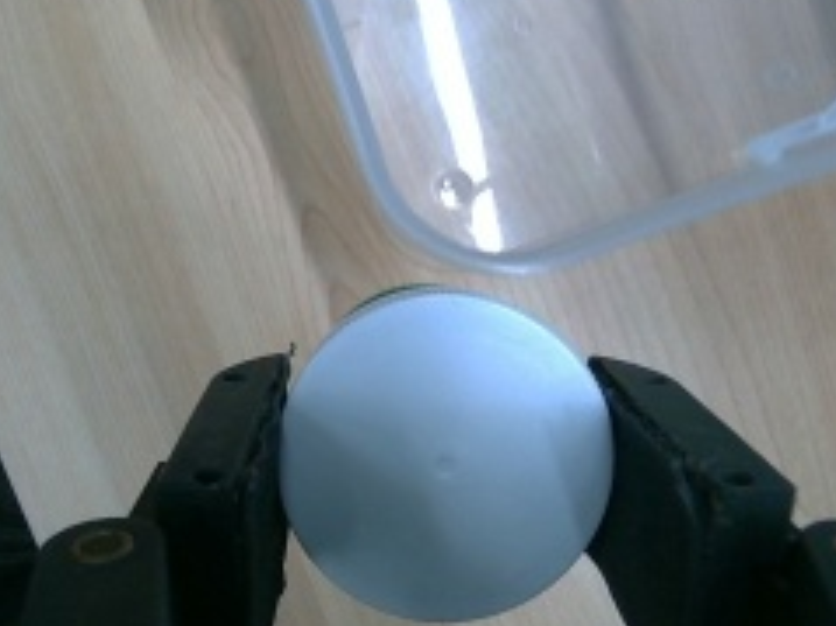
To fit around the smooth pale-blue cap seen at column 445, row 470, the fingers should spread 1.5 inches.
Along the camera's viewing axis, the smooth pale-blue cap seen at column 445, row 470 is 3.4 inches out.
